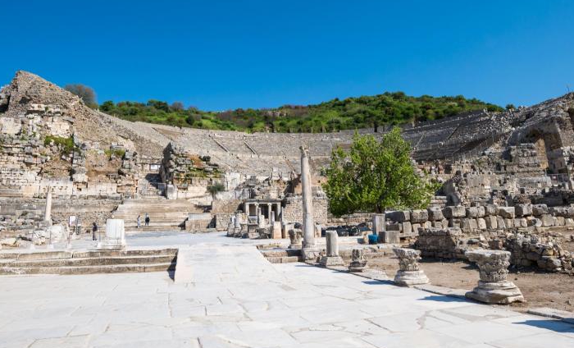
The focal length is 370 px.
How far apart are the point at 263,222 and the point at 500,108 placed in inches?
2659

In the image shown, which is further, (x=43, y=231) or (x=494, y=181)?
(x=494, y=181)

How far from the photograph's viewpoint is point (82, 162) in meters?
32.5

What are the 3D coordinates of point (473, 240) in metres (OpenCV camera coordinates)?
(5.82, 2.06, 11.36)

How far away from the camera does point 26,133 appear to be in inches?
1321

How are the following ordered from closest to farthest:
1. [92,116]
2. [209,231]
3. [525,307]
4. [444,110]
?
[525,307] → [209,231] → [92,116] → [444,110]

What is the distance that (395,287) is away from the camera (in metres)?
6.37

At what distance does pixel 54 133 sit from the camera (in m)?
37.4

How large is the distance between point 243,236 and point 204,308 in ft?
48.3

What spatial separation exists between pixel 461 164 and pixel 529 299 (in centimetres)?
3203

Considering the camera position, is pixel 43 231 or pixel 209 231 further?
pixel 209 231

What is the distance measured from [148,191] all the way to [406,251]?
3126 centimetres

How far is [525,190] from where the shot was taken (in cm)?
2529

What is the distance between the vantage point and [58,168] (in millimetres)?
31948

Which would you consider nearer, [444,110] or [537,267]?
[537,267]

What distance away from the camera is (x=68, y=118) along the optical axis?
39.1 m

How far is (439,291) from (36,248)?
13164 mm

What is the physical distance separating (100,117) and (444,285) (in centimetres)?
5133

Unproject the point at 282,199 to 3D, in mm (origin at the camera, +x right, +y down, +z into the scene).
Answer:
(-337, 2111, 30546)

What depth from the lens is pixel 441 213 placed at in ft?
47.7

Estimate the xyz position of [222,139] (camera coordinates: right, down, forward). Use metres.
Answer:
(-10.70, -5.84, 62.82)

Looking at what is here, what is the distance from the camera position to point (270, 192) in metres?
33.7

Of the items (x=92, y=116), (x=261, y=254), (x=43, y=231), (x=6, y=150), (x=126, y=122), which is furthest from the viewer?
(x=126, y=122)
